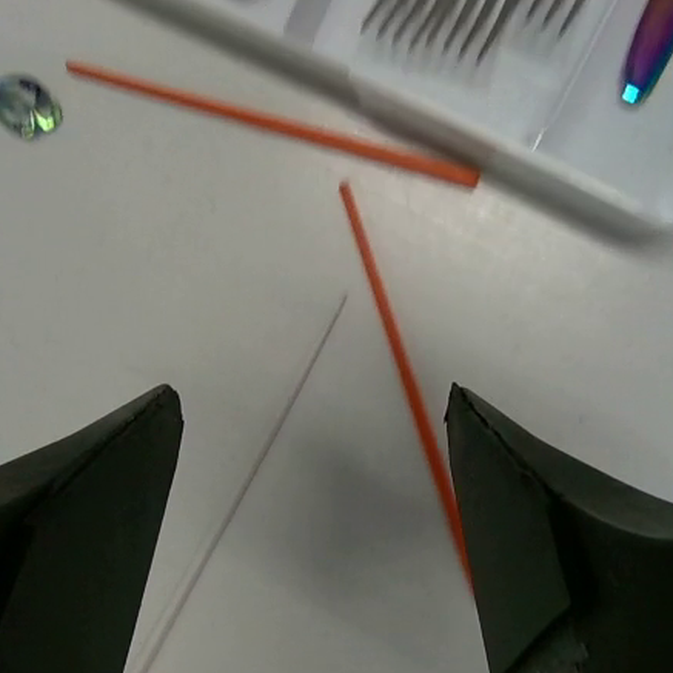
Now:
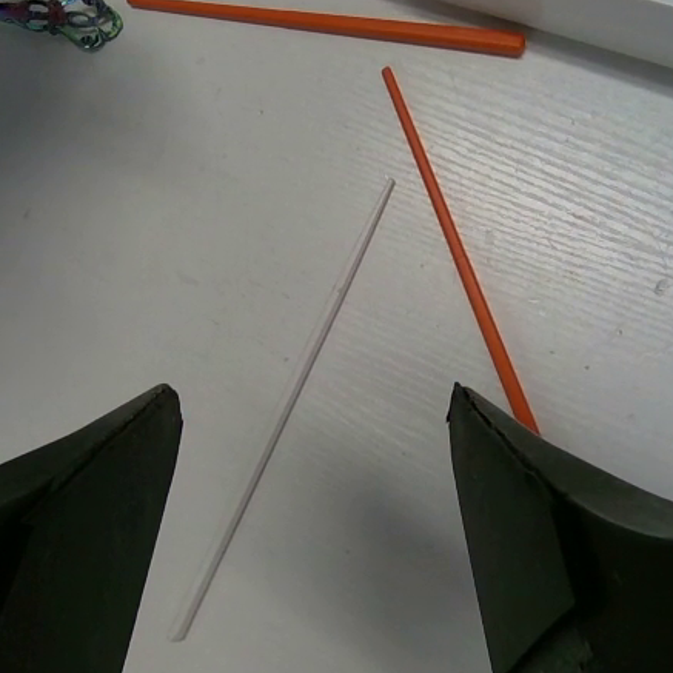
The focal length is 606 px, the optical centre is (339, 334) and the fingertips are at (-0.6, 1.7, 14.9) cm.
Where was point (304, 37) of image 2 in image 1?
[258, 136]
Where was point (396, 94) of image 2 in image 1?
[353, 213]
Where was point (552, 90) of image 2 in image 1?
[499, 227]
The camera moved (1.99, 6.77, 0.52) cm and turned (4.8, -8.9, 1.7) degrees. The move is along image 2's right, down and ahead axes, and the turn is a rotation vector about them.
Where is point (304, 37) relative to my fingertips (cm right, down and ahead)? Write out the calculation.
In image 1: (258, 136)
Lens distortion: small
Without the rotation = (258, 136) rotated by (-4.8, 8.9, -1.7) degrees = (349, 193)
Parallax in y = 193 - 37 = 156 px
Pixels from centre = 193 - 334 = -141 px
Depth = (focal length × move down - pixels from centre × move ahead) / parallax = (606 × 6.77 - (-141) × 0.52) / 156 = (4102.62 - (-73.32)) / 156 = 4175.94 / 156 = 26.8 cm
Right of the camera = (x - centre x) × depth / focal length = (304 - 339) × 26.8 / 606 = -1.5 cm
Down from the camera = (y - centre y) × depth / focal length = (37 - 334) × 26.8 / 606 = -13.1 cm
Offset = (right, down, depth) - fingertips = (-1.5, -13.1, 26.8) - (-0.6, 1.7, 14.9) = (-0.9, -14.8, 11.9) cm
Is that point where the fingertips would close? no
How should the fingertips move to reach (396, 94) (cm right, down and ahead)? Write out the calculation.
In image 1: (353, 213)
Lens distortion: small
Without the rotation = (353, 213) rotated by (-4.8, 8.9, -1.7) degrees = (445, 262)
Parallax in y = 262 - 94 = 168 px
Pixels from centre = 262 - 334 = -72 px
Depth = (focal length × move down - pixels from centre × move ahead) / parallax = (606 × 6.77 - (-72) × 0.52) / 168 = (4102.62 - (-37.44)) / 168 = 4140.06 / 168 = 24.6 cm
Right of the camera = (x - centre x) × depth / focal length = (396 - 339) × 24.6 / 606 = 2.3 cm
Down from the camera = (y - centre y) × depth / focal length = (94 - 334) × 24.6 / 606 = -9.7 cm
Offset = (right, down, depth) - fingertips = (2.3, -9.7, 24.6) - (-0.6, 1.7, 14.9) = (2.9, -11.4, 9.7) cm
Is that point where the fingertips would close? no
